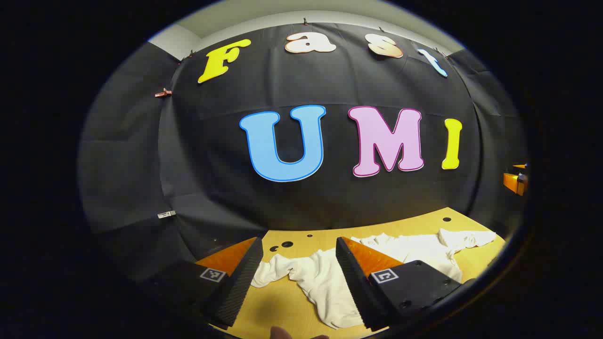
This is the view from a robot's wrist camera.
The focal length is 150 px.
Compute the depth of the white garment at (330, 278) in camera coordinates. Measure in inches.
About 14.7 in
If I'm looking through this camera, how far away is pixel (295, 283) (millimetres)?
About 369 mm
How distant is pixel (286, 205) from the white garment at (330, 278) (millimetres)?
About 404 mm
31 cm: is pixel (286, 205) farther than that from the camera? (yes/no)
Yes
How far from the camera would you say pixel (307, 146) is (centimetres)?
About 56.0 cm
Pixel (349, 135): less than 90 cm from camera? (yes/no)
Yes
